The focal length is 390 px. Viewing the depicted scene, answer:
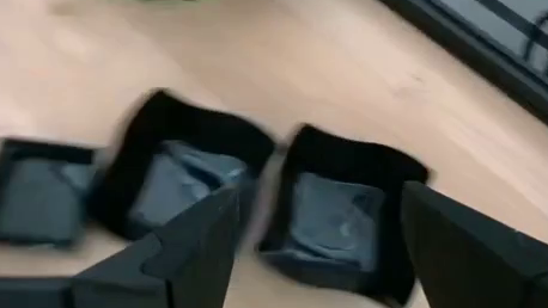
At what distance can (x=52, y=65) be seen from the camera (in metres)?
0.274

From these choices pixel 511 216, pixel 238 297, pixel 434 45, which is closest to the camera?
pixel 238 297

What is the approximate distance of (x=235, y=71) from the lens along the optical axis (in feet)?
0.933

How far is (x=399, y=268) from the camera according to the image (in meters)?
0.224

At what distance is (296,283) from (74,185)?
0.482 ft

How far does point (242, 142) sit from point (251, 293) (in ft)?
0.297

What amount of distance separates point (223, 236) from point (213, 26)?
24.2 cm

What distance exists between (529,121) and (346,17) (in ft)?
0.532

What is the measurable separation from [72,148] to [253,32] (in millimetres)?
153

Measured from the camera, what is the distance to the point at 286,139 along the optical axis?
0.270m

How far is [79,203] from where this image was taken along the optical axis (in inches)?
9.17

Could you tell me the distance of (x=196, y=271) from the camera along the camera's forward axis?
71 mm

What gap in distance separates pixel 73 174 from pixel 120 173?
0.095ft

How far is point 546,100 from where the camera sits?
277 mm

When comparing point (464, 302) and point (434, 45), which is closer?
point (464, 302)

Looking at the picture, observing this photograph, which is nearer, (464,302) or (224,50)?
(464,302)

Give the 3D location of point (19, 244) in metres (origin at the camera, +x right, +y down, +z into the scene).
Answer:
(-0.145, 0.051, 0.225)

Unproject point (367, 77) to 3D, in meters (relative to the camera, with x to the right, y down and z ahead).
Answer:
(0.072, -0.059, 0.292)

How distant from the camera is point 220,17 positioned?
30.0 cm

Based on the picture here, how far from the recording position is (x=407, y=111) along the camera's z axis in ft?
0.932

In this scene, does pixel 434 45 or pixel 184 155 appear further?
pixel 434 45

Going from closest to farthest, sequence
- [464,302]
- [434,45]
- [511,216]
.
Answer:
1. [464,302]
2. [511,216]
3. [434,45]

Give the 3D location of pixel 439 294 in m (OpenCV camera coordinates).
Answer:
(0.037, 0.031, 0.086)
